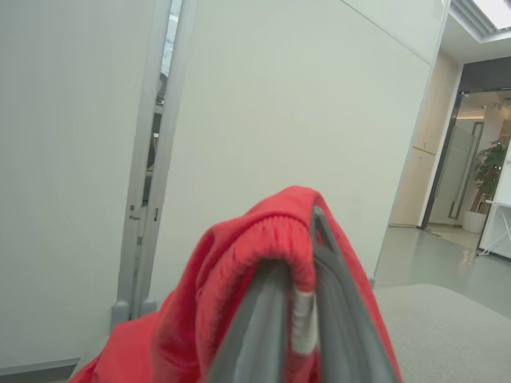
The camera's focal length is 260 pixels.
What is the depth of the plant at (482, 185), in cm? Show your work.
True size ≈ 96.3 cm
Edge pixels: (476, 211), (495, 141)
Size in pixels = sqrt((495 - 476)^2 + (211 - 141)^2) = 73 px
Distance = focal length * true size / size in pixels = 260 * 96.3 / 73 = 343.0 cm
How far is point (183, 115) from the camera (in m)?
0.67
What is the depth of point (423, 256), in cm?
237.9
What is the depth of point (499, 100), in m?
3.27
